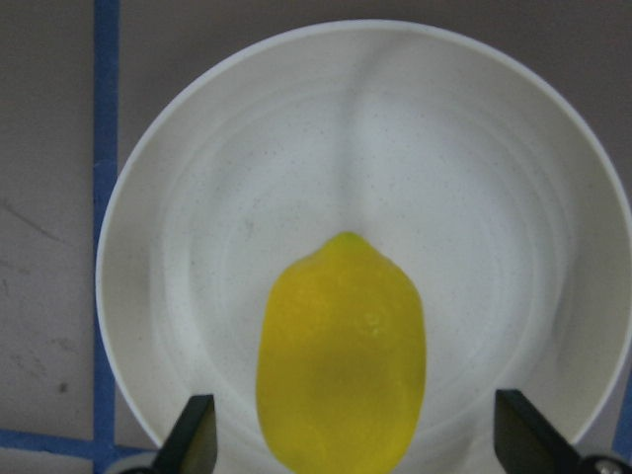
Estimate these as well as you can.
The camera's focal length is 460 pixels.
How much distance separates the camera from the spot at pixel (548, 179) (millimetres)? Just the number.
171
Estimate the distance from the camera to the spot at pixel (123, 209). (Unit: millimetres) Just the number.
165
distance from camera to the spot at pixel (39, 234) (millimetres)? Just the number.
194
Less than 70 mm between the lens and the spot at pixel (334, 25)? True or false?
False.
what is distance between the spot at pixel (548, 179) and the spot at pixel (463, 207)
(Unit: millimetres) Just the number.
32
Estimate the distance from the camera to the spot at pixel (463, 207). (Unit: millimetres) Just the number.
181
